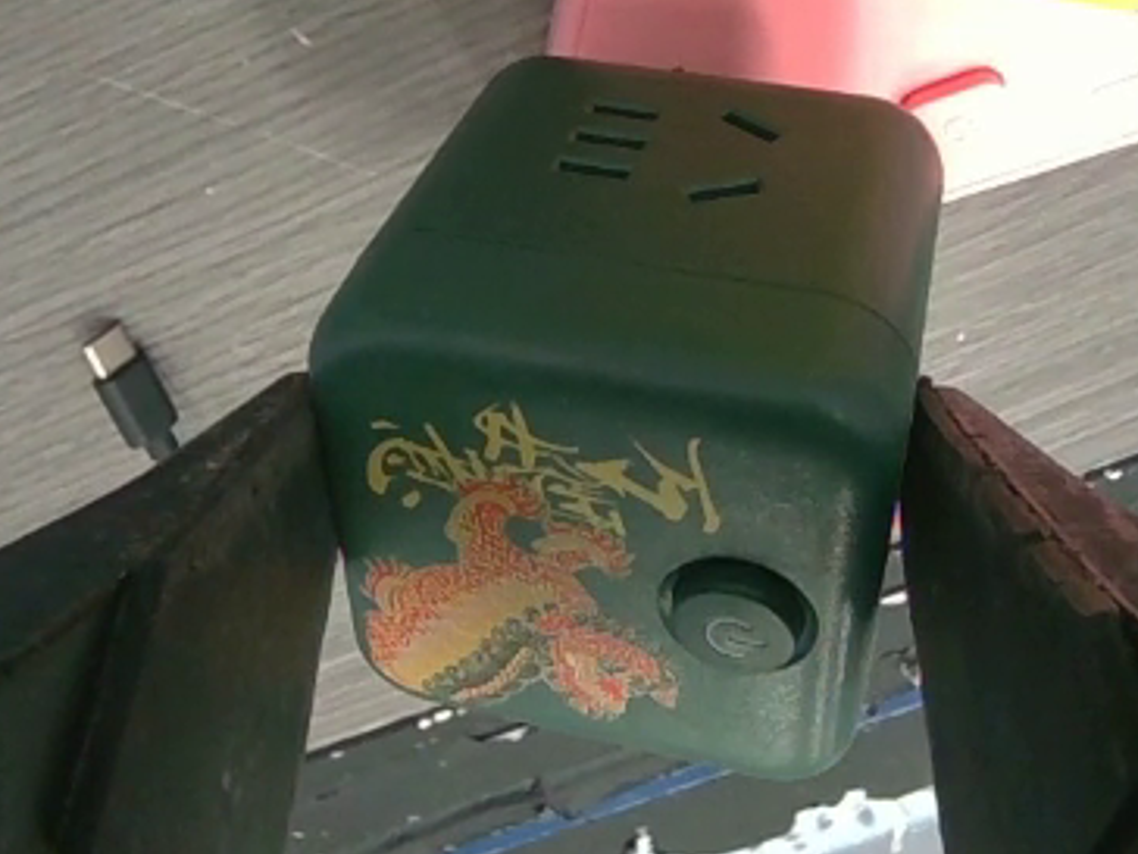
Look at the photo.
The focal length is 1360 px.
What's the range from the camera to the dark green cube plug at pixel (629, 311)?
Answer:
Approximately 12.2 cm
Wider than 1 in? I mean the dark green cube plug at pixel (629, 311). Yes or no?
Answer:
Yes
